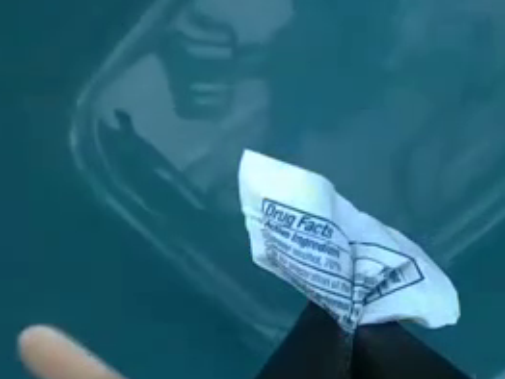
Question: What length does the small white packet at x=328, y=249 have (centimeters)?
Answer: 4.0 cm

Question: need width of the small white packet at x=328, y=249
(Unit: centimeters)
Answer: 1.7 cm

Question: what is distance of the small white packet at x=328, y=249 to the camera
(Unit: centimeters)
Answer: 10.1 cm

